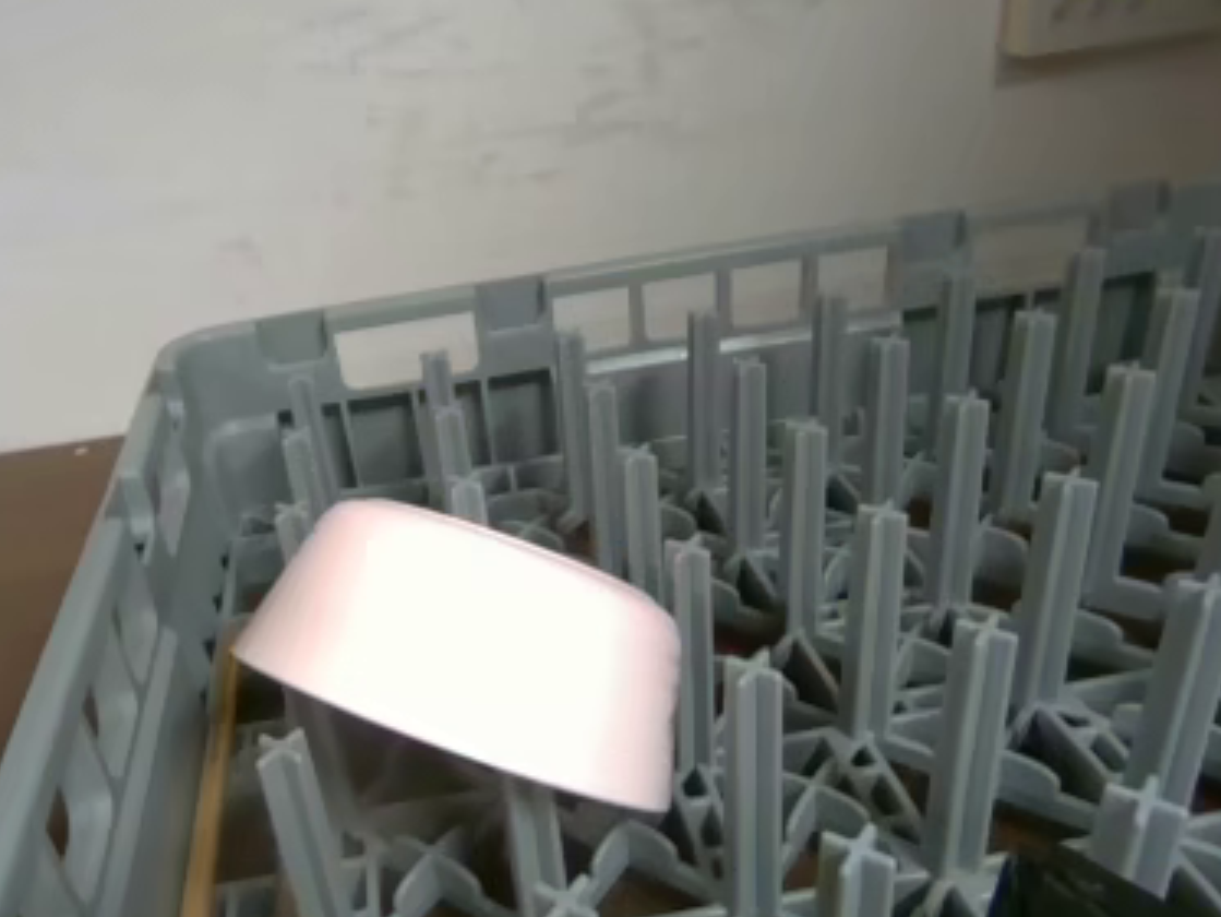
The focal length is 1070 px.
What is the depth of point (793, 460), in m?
0.334
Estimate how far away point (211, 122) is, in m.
0.559
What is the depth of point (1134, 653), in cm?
34.0
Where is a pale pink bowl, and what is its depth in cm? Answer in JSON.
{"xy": [446, 630], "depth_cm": 23.6}
